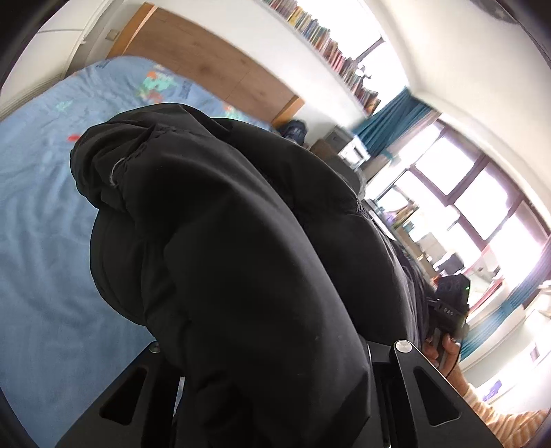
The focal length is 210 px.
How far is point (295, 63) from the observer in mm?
1275

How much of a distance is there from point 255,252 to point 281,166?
0.237 feet

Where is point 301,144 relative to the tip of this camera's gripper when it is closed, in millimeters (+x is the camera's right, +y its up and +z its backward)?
(189, 821, -1595)

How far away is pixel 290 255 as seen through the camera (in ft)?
0.207

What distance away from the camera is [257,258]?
0.061 m

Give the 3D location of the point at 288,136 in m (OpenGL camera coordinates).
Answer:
(0.070, 0.800, -1.611)

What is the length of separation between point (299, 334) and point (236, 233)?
0.113 ft

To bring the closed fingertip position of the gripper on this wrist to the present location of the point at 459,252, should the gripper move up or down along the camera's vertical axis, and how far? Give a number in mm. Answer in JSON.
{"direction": "down", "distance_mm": 134}

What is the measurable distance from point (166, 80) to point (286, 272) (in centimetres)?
133.1

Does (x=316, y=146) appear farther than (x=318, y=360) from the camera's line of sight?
Yes

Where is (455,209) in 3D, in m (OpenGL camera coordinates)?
(1.666, 0.236, -1.480)

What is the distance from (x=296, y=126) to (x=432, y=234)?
1559 millimetres

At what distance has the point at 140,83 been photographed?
68.4 centimetres

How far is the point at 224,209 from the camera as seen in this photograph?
0.064 metres

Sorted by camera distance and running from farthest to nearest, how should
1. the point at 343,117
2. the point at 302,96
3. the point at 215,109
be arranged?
the point at 343,117, the point at 302,96, the point at 215,109

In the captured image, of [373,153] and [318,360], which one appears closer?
[318,360]

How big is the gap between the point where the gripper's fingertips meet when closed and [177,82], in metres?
1.355

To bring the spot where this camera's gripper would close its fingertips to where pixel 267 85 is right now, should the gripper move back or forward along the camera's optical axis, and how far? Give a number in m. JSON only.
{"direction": "forward", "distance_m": 1.202}

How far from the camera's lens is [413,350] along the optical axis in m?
0.061

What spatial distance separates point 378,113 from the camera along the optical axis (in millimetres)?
1850

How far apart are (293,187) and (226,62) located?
61.74 inches

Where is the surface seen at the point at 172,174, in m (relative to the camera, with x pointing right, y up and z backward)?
(-0.036, 0.020, -0.063)

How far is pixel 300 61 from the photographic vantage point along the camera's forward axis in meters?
1.269

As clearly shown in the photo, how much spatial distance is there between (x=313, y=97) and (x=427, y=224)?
1.585 metres

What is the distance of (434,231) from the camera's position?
1.607m

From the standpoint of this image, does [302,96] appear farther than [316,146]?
No

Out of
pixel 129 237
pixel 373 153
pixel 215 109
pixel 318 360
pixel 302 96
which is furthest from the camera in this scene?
pixel 373 153
